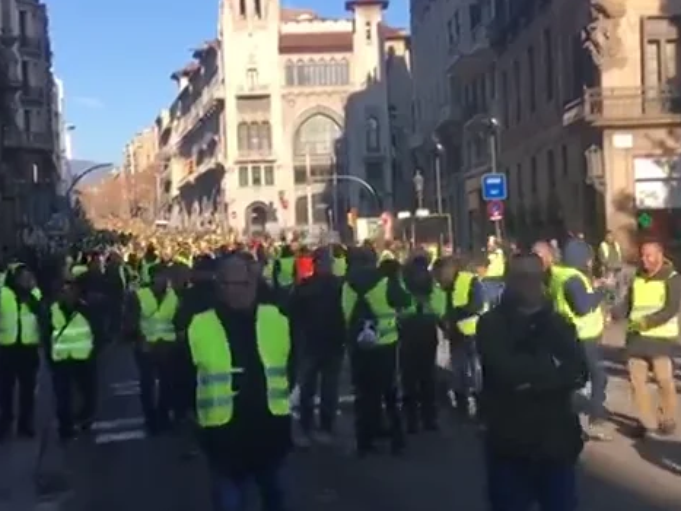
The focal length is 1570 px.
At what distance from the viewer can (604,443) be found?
13.3m

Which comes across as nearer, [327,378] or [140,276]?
[327,378]

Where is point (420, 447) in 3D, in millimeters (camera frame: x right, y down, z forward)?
(699, 1672, 13677)

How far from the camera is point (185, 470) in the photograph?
1328cm

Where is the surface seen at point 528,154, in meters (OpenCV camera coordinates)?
(5.88, -3.17, 48.94)

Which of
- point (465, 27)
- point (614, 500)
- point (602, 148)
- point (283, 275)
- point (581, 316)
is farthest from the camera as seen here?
point (465, 27)

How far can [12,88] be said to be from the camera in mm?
58744

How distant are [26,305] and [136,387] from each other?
658 centimetres

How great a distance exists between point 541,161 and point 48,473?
116 feet

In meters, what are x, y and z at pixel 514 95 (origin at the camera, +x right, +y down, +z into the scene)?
(5.66, -5.21, 51.07)

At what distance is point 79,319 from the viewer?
1475cm

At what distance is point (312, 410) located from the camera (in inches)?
583

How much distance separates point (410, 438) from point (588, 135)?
89.5ft

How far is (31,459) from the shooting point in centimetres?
1393

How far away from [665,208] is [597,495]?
3024 centimetres

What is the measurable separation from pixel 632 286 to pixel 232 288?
654cm

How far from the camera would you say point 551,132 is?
148 ft

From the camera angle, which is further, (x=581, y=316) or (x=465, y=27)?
(x=465, y=27)

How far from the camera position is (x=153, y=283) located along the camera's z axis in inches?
625

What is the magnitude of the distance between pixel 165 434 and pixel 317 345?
2.25 m

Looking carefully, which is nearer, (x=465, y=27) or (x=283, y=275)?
(x=283, y=275)

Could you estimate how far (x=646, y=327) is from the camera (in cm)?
1292

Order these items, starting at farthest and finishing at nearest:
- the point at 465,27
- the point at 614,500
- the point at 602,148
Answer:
the point at 465,27 → the point at 602,148 → the point at 614,500
